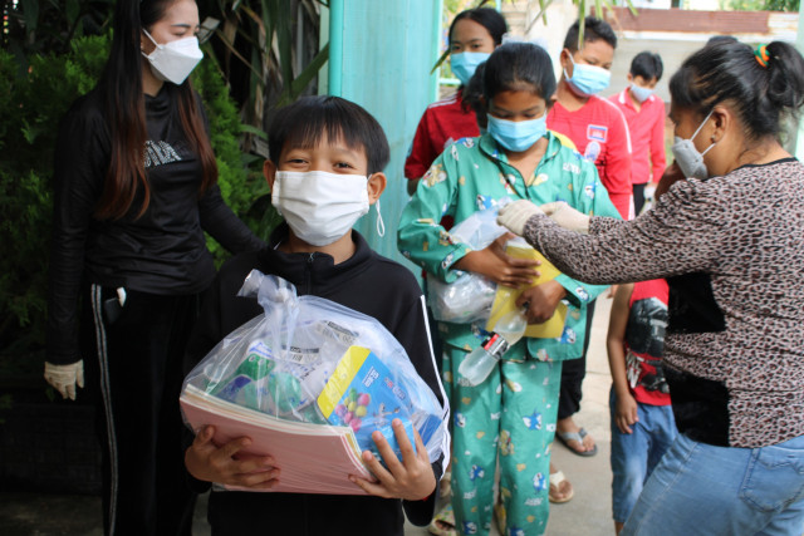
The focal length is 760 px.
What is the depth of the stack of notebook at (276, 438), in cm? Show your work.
Opposite edges: (186, 423), (369, 472)
Actual size ≈ 29.7 cm
Size in pixels = sqrt((369 - 186)^2 + (472 - 423)^2) = 189 px
Distance = focal length * actual size / size in pixels = 760 * 29.7 / 189 = 119.4 cm
